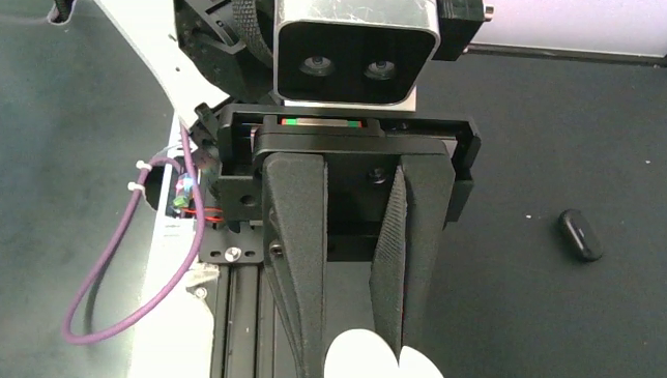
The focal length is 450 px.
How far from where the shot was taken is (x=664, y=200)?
587mm

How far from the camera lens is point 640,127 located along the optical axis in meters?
0.644

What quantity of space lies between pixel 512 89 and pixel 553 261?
0.868ft

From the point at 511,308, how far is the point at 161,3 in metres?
0.457

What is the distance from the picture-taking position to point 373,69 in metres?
0.130

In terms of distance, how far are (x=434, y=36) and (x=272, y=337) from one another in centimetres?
39.4

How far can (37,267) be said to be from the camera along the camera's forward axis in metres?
0.455

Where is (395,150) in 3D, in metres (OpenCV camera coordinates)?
(0.022, -0.014, 0.157)

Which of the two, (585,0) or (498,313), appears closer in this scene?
(498,313)

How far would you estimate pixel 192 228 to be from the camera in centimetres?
49.0

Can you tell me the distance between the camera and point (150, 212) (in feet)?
1.624

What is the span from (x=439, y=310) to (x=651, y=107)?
0.497 metres

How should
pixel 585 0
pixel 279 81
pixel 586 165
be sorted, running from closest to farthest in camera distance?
pixel 279 81
pixel 586 165
pixel 585 0

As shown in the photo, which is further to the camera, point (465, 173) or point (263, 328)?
point (263, 328)

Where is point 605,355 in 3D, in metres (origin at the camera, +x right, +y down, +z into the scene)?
(0.296, 0.181, 0.479)

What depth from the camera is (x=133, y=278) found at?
461 mm

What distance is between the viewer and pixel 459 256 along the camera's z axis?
0.514 meters

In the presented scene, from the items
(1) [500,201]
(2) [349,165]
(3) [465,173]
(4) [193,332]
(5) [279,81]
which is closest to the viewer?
(5) [279,81]

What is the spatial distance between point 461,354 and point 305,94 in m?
0.403

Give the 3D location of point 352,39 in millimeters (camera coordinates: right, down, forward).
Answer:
(5, -39, 116)

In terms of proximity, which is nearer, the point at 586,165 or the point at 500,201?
the point at 500,201

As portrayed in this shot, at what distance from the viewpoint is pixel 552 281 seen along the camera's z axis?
0.512 metres

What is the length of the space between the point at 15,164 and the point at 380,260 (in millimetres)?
504
